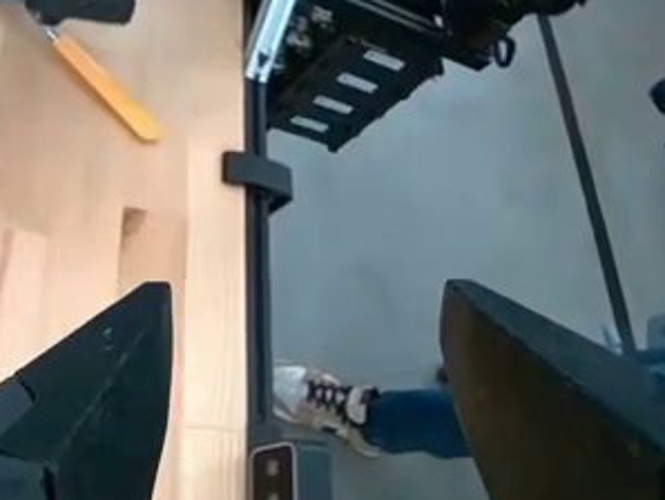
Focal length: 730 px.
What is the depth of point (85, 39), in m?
0.518
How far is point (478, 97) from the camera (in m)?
2.114
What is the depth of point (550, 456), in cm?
7.5
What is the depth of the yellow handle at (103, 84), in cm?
51.2
